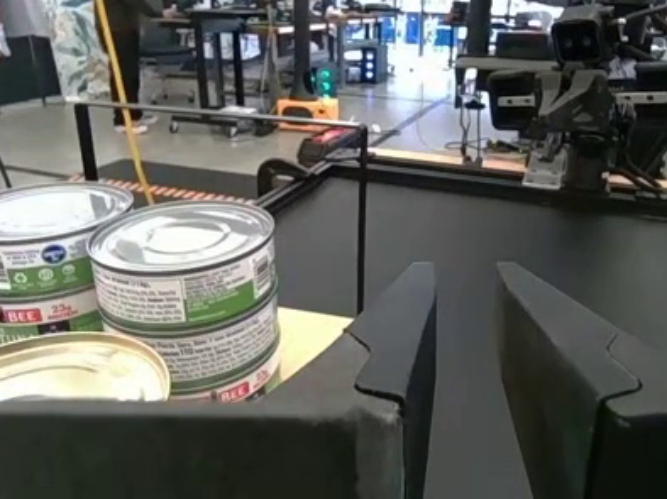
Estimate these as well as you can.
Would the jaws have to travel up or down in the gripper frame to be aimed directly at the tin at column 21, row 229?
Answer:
Down.
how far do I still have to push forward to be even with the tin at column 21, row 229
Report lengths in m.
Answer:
0.143 metres.
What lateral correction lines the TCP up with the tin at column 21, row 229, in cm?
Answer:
19.8 centimetres left.
